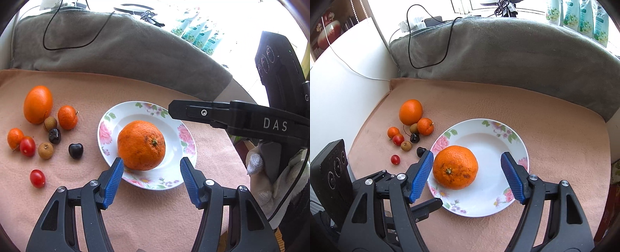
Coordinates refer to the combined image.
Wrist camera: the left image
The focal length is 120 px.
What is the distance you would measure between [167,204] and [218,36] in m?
0.681

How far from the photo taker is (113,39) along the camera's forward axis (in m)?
0.215

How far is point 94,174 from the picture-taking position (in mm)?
144

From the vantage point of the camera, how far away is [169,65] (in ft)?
1.036

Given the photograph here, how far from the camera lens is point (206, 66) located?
1.108 feet

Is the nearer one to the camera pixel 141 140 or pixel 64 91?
pixel 141 140

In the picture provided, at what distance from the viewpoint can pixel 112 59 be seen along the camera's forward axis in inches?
9.81

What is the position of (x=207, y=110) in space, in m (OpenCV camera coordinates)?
(0.043, -0.014, 0.086)

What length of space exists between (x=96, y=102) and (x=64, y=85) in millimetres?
110

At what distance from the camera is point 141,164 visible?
0.144m

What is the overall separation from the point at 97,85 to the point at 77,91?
5.9 centimetres

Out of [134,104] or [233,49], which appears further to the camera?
[233,49]

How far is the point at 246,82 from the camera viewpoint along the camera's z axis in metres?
1.381

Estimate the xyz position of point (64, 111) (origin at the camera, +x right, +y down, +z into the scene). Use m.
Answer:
(-0.141, -0.027, 0.149)

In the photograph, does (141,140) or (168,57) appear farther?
(168,57)

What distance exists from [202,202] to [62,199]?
0.092m

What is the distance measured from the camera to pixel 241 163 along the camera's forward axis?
0.306 metres
